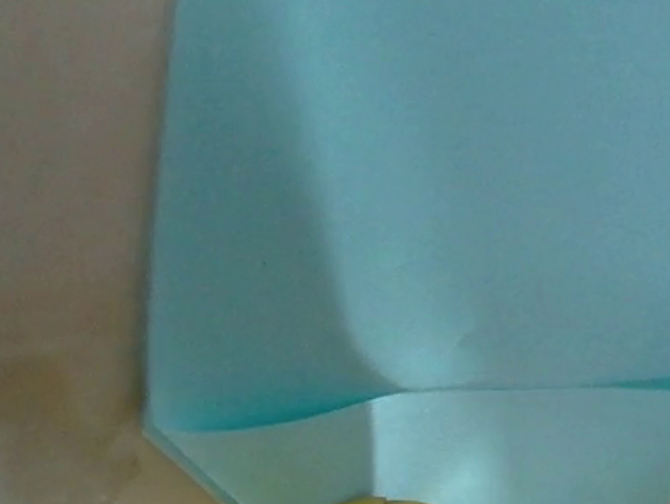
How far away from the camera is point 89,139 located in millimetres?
64

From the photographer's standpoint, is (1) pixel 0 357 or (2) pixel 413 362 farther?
(2) pixel 413 362

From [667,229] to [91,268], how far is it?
3.24 inches

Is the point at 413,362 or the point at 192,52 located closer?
the point at 192,52

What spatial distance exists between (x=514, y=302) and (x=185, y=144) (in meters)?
0.049

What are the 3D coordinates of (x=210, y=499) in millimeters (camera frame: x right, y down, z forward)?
(-14, 28, 79)

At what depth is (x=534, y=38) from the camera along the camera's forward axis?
83mm

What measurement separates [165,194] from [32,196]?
0.012 m

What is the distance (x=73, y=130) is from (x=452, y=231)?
4.3 cm

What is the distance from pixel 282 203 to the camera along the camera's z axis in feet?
0.238

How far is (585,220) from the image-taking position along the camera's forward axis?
9.5cm

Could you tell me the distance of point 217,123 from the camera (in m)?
0.068

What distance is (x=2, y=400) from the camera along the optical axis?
0.066m

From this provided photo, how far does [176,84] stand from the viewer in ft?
0.216

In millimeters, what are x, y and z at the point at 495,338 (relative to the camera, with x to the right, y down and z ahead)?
(22, 12, 92)

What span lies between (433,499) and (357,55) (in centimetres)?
6.0

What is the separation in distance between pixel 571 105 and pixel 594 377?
0.042 m

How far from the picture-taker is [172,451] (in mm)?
76

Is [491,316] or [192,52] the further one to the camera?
[491,316]

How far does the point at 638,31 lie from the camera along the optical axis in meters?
0.091

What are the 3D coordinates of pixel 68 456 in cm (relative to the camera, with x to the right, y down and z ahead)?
(-2.7, 2.0, 7.0)
